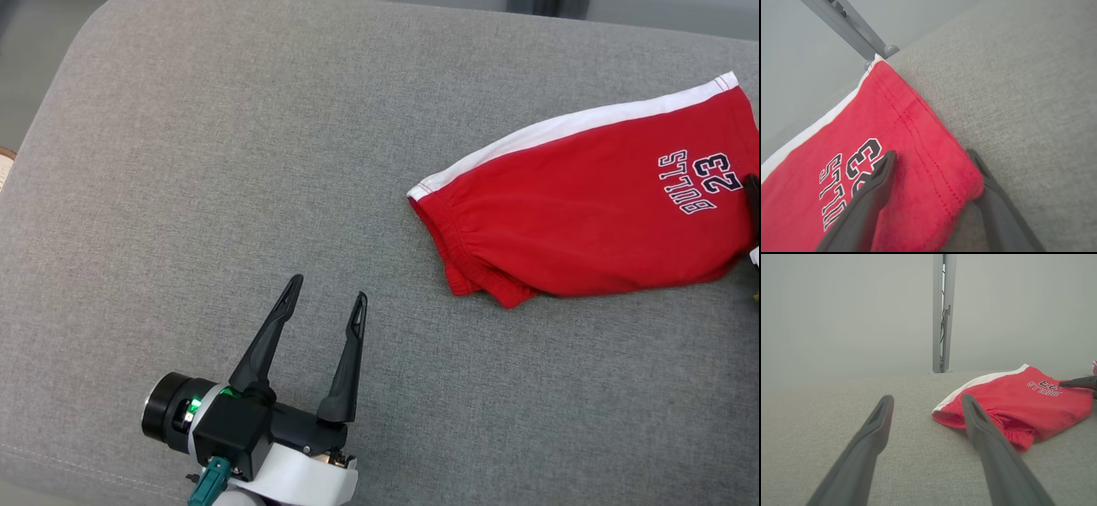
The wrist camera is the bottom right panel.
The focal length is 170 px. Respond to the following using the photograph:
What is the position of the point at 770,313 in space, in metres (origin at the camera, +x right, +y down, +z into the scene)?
(-0.536, -0.225, 0.572)

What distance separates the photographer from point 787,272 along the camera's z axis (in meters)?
0.528

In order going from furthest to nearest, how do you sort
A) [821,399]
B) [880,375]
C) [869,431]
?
1. [880,375]
2. [821,399]
3. [869,431]

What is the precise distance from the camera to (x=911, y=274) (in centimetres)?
58.0

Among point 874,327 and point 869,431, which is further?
point 874,327

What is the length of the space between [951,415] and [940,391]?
109 millimetres

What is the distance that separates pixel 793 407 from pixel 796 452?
0.432 feet

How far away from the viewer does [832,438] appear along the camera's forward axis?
0.243m

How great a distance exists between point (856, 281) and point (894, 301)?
5.24 inches

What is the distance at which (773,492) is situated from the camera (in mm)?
176

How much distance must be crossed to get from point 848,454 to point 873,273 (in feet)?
2.107

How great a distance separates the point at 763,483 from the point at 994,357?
2.557 ft

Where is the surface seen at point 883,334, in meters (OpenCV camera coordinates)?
(-0.170, -0.172, 0.656)

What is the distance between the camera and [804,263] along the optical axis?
20.68 inches

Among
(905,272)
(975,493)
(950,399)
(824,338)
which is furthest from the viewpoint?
(824,338)

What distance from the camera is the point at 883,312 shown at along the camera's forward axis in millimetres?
622

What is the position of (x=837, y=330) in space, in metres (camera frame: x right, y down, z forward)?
(-0.333, -0.179, 0.630)

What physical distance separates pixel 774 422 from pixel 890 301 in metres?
0.492

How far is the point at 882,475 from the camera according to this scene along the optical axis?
0.191m

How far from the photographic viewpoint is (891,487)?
17.9 cm

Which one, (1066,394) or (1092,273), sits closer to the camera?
(1066,394)

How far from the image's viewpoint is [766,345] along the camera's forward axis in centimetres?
61.7

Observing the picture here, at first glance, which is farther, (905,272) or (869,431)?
(905,272)
